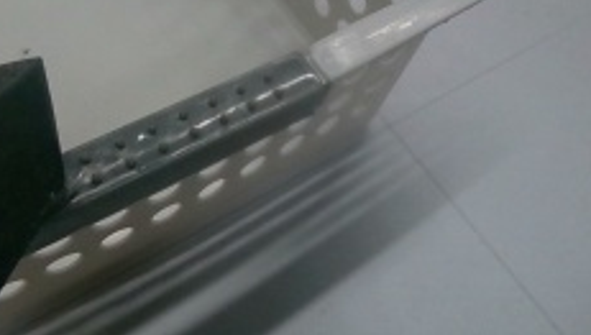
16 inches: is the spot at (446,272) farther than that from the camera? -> No.
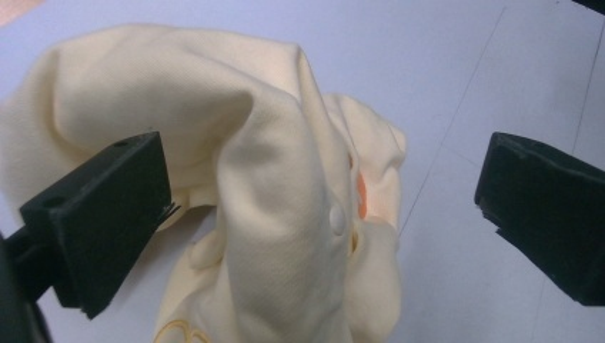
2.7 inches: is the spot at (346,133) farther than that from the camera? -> Yes.
